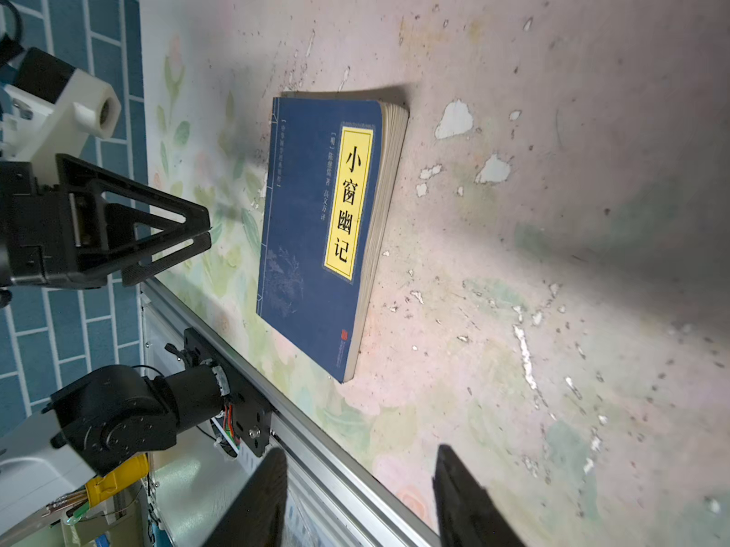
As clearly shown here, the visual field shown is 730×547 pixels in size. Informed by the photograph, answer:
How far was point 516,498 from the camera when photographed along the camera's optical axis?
17.7 centimetres

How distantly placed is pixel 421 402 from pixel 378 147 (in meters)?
0.158

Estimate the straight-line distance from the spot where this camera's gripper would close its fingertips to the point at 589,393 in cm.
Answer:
12.6

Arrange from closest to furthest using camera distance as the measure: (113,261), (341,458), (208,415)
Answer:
(113,261) → (341,458) → (208,415)

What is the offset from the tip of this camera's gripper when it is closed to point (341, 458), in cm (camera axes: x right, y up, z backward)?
(-1.7, -10.1, -17.7)

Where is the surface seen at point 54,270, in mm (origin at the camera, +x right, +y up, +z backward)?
(-158, 1, -152)

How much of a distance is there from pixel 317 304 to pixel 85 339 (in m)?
0.527

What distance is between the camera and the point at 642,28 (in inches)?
5.05

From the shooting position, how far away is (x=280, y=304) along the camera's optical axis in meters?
0.280

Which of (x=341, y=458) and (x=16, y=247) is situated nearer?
(x=16, y=247)

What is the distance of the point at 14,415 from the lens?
46.8 cm

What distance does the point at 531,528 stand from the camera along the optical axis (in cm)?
17.4

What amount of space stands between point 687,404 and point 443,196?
139 mm

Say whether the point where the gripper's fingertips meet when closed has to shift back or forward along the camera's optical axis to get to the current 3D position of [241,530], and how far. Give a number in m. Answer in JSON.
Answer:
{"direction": "back", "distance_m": 0.028}

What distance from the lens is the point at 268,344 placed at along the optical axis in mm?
319

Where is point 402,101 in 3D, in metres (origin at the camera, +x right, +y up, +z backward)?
(0.023, 0.098, -0.194)

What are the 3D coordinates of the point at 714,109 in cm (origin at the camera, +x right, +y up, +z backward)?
(12.6, 5.6, -11.9)

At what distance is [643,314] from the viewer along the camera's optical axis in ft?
0.446

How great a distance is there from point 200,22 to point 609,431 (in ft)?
1.505

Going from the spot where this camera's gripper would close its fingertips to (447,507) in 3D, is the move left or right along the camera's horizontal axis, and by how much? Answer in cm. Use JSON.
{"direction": "right", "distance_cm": 2.3}

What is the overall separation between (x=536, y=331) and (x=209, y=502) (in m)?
0.571

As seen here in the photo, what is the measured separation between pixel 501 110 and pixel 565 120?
29 millimetres

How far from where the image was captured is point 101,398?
269 millimetres

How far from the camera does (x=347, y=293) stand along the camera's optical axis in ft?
0.731

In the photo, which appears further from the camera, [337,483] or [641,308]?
[337,483]

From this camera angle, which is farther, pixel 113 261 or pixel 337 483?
pixel 337 483

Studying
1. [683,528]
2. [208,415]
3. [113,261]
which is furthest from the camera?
[208,415]
